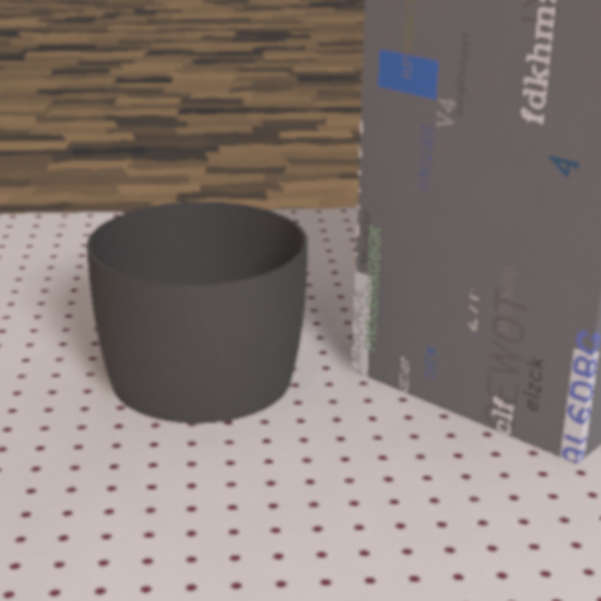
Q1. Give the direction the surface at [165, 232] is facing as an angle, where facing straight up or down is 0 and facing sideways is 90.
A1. approximately 89 deg

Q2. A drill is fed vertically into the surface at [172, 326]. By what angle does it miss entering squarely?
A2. approximately 88 deg

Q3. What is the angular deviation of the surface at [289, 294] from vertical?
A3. approximately 2 deg

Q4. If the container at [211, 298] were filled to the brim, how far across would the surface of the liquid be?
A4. approximately 5.5 cm

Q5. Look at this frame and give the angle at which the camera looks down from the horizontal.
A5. approximately 25 deg

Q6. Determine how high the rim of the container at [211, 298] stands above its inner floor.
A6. approximately 3.8 cm

